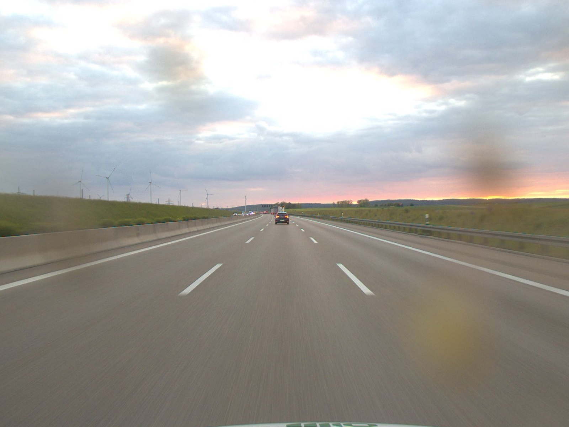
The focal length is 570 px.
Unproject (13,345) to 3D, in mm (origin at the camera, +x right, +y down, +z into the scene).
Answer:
(-3037, 1409, 6545)

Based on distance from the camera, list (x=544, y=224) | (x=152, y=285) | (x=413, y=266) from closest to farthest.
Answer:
(x=152, y=285), (x=413, y=266), (x=544, y=224)

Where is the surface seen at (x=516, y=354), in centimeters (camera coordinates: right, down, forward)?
(249, 144, 608)

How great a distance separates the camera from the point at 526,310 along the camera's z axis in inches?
347

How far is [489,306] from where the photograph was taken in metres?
9.16

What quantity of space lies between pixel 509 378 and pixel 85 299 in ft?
23.6

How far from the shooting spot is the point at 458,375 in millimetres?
5348

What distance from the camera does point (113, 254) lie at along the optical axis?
781 inches

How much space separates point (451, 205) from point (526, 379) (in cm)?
4233

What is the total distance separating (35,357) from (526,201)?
29059 millimetres

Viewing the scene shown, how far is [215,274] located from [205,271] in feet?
2.34

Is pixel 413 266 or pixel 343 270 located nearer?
pixel 343 270

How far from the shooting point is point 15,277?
13078 mm

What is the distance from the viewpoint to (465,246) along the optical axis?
24.4m

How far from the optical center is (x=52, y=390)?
5000 millimetres

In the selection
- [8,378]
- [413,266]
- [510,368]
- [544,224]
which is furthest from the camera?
[544,224]

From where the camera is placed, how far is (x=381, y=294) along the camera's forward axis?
34.1ft

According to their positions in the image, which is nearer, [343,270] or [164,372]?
[164,372]

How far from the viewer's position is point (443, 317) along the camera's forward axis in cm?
825

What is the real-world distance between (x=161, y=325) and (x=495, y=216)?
1119 inches

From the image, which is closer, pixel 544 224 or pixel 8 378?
pixel 8 378

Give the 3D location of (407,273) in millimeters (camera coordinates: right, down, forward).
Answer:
(3039, 1403, 14093)

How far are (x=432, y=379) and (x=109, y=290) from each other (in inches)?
296
